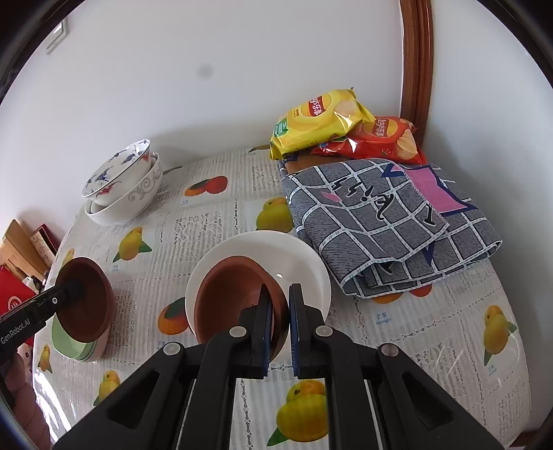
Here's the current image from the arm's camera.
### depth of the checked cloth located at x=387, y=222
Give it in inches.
~9 inches.

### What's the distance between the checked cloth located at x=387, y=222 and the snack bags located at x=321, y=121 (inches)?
~7 inches.

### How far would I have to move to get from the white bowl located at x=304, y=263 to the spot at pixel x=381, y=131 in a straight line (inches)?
~11 inches.

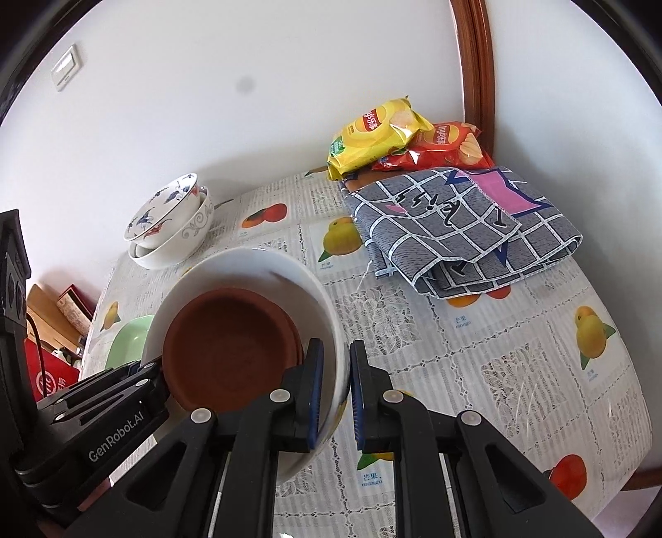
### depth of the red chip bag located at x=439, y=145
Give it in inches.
~13 inches.

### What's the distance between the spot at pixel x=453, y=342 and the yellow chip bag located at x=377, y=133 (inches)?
~12 inches.

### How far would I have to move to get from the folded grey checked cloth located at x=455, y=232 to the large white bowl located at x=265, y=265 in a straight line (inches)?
~9 inches.

